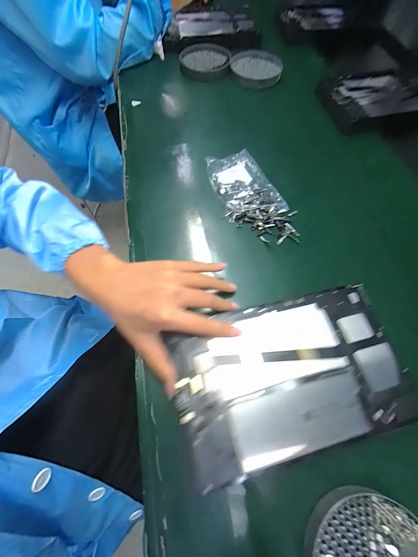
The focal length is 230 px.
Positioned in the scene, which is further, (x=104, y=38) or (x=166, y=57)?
(x=166, y=57)

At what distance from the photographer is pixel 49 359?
11.99 inches

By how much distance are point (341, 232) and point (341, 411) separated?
31.3 centimetres

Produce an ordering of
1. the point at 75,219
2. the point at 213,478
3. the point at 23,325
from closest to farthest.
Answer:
the point at 213,478
the point at 75,219
the point at 23,325

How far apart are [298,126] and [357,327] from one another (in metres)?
0.366

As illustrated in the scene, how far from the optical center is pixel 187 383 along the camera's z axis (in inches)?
9.11

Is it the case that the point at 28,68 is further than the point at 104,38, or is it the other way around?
the point at 28,68

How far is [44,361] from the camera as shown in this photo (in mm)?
297

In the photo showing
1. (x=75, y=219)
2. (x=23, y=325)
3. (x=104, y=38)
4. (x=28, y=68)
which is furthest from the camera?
(x=28, y=68)

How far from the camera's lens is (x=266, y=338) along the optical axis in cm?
25.5

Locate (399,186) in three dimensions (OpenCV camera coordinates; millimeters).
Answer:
(302, -146, 365)

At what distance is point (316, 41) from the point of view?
2.079 ft

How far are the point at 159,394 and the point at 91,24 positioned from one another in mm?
691

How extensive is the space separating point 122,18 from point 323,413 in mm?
795

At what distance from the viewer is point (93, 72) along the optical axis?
49.9 cm

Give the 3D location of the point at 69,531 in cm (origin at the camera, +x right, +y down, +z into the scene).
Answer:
(-18.0, 32.6, 29.7)

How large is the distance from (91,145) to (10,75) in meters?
0.210

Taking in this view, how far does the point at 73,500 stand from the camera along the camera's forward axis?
0.279 m

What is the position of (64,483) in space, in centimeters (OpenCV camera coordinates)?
(-16.5, 23.4, 26.3)

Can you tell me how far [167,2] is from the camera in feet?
1.678

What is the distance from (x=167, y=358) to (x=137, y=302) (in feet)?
0.224

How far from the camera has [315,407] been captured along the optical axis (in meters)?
0.223

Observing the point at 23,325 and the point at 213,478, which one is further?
the point at 23,325
